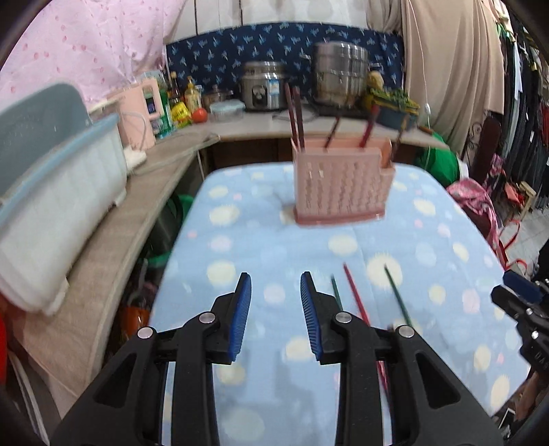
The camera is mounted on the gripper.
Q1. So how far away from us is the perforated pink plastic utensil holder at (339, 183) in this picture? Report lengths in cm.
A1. 32.5

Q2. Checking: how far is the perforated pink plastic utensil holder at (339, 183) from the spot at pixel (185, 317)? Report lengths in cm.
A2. 31.0

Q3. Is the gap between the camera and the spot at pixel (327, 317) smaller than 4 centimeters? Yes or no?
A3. No.

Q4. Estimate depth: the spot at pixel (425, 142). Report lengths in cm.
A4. 70.9

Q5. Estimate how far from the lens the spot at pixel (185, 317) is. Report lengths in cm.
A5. 25.8

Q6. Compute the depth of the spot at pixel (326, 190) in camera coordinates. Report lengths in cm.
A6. 33.5

